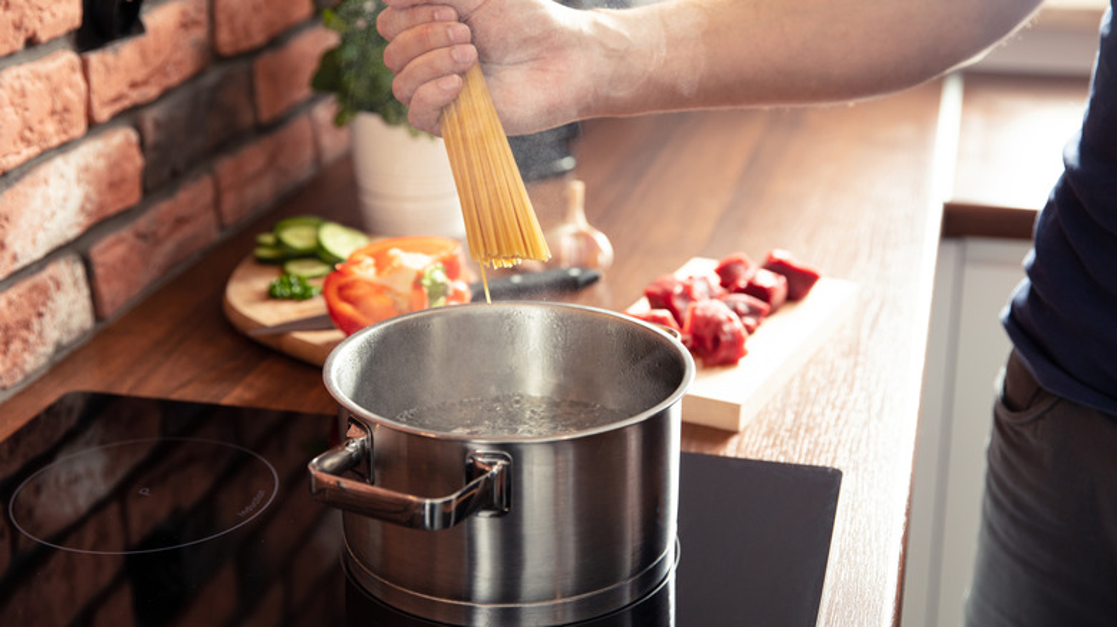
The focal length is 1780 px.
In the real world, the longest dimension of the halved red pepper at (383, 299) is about 9.6 cm.
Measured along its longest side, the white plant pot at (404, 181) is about 12.9 cm.
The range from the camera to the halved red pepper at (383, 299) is 119.3 cm.
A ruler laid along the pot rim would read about 19.5 cm.
